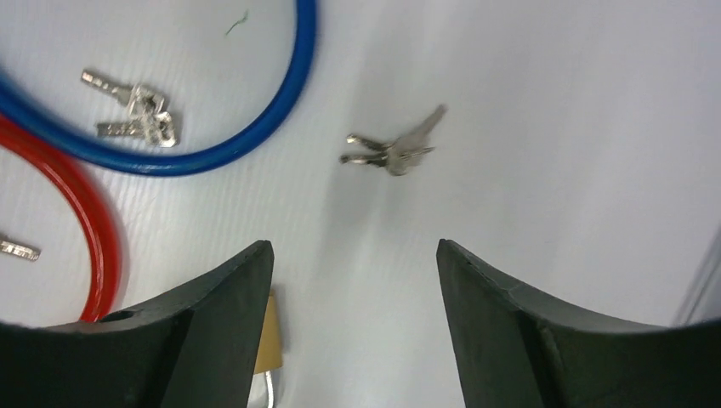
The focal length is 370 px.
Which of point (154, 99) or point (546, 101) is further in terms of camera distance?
point (546, 101)

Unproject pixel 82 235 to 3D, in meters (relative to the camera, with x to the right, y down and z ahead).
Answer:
(-0.155, 0.017, 0.205)

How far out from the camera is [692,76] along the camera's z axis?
0.807 ft

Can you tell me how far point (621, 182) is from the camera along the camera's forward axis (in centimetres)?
25.5

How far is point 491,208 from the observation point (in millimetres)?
243

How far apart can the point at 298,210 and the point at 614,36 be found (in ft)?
0.74

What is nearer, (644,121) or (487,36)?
(487,36)

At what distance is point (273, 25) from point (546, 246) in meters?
0.23

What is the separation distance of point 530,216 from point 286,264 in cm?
16.5

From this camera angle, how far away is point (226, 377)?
97mm

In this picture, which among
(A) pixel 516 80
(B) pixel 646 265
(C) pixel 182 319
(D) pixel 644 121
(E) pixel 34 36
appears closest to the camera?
(C) pixel 182 319

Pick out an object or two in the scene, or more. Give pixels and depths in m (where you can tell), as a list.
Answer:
- blue cable lock (293,93)
- white desk (553,127): 0.237 m

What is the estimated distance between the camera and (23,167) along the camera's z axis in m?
0.19

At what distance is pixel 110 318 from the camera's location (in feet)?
0.25

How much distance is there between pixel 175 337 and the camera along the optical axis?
71mm

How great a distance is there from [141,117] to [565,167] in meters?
0.26

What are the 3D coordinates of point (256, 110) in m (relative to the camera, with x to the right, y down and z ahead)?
(-0.057, -0.053, 0.205)

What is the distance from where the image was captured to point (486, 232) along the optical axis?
24.6 cm
